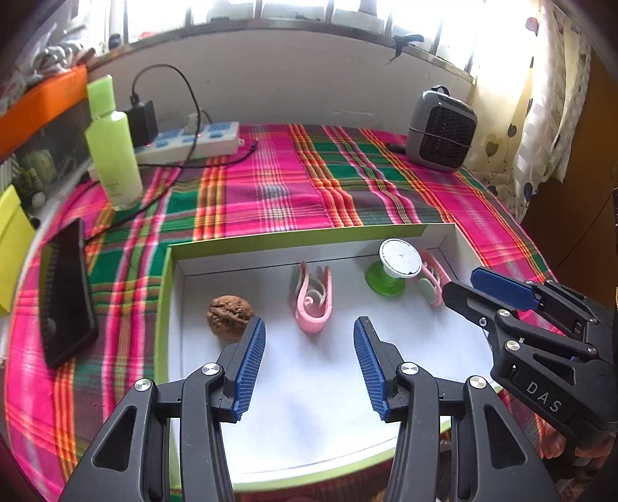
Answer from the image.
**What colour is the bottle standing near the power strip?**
The bottle is light green.

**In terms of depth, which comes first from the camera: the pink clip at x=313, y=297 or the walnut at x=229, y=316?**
the walnut

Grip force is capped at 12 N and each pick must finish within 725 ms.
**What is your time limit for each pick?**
725 ms

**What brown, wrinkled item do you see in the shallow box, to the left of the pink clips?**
Walnut

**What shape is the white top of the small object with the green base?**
Round, like a disc

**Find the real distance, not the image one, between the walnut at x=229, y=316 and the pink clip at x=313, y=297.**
0.05 m

